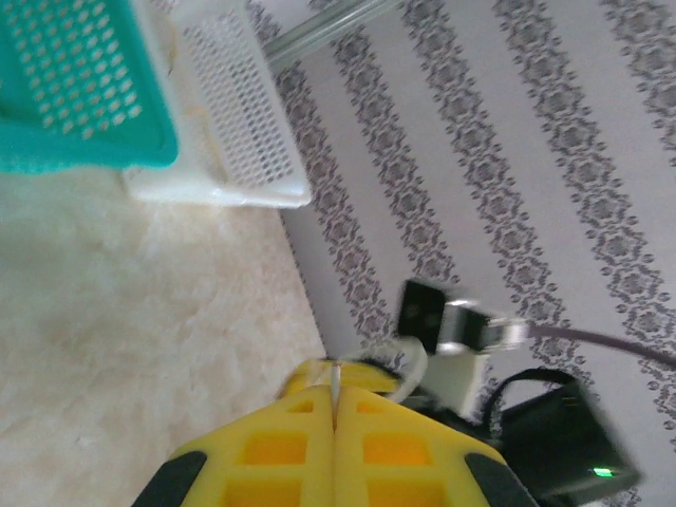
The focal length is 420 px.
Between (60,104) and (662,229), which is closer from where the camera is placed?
(60,104)

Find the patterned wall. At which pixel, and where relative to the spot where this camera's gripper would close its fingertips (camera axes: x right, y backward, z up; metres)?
(496, 127), offset (0.268, -0.575, 0.244)

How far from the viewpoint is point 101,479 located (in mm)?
281

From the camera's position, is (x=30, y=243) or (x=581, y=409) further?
(x=30, y=243)

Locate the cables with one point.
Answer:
[335,370]

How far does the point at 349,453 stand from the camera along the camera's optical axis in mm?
65

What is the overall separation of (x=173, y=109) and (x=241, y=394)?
295 millimetres

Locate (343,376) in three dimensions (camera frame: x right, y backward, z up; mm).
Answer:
(7, -214, -62)

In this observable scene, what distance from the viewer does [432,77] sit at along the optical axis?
2.302ft

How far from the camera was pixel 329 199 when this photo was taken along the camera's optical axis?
768 mm

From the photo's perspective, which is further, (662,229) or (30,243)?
(662,229)

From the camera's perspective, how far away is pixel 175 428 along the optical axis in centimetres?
35.4

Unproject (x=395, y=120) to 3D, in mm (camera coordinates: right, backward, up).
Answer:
(113, -725, 238)

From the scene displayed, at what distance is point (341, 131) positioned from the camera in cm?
75.9

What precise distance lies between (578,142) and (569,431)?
0.535 meters

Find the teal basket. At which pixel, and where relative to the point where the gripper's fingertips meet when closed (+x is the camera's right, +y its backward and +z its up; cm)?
[74,95], offset (-19.8, -22.2, 15.8)

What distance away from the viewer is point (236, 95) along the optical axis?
0.573m

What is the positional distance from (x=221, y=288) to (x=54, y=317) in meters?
0.205

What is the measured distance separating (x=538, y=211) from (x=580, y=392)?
464 mm

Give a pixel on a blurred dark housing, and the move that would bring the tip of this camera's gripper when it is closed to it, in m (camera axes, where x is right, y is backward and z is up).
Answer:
[555,424], offset (0.134, -0.153, -0.066)

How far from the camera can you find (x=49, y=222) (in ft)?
1.026
